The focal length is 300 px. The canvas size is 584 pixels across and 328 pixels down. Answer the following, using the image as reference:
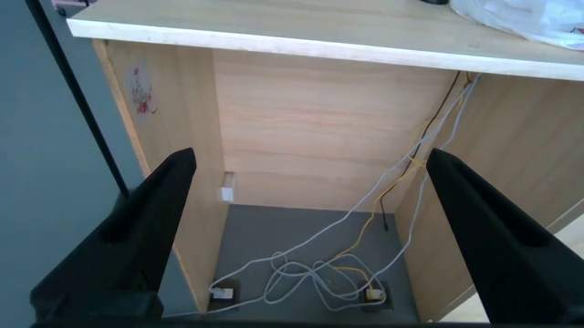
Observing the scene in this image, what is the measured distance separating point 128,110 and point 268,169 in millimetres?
785

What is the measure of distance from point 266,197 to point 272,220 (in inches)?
3.98

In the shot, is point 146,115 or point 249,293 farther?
point 249,293

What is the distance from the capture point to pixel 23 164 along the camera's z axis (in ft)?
3.82

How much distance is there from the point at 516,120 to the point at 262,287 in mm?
939

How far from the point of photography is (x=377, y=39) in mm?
304

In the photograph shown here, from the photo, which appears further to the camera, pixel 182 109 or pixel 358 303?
pixel 358 303

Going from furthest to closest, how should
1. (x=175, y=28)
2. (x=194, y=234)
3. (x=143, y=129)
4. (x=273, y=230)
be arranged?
(x=273, y=230) → (x=194, y=234) → (x=143, y=129) → (x=175, y=28)

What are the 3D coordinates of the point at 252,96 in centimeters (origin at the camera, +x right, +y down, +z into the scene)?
(-12.9, -23.9, 94.7)

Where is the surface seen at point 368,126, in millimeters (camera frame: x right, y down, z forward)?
(253, -156, 1025)

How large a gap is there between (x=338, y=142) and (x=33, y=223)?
1188 millimetres

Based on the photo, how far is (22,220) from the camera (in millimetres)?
1142

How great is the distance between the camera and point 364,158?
113.1 cm

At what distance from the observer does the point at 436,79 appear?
2.941 ft

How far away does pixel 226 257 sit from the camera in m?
1.19

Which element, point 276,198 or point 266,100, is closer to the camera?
point 266,100

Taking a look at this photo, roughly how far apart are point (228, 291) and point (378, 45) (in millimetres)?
1011

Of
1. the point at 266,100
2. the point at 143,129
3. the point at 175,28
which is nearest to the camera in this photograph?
the point at 175,28

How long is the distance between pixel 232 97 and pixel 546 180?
0.83 m

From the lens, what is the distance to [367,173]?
119.3 cm

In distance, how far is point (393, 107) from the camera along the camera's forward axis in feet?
3.18

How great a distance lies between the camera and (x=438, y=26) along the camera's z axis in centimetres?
38.0

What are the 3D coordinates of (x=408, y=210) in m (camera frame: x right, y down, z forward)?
(0.457, 0.151, 1.209)
